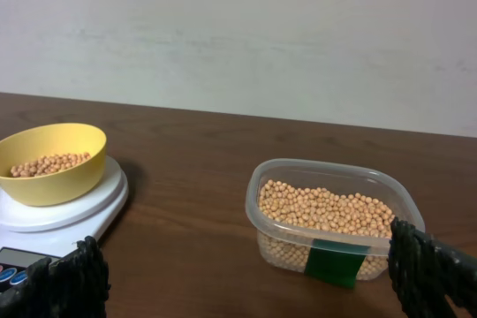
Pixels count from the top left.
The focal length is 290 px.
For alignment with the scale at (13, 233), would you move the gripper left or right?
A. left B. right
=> A
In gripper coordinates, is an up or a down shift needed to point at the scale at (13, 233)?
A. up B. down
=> B
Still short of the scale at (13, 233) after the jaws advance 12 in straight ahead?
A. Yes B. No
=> B
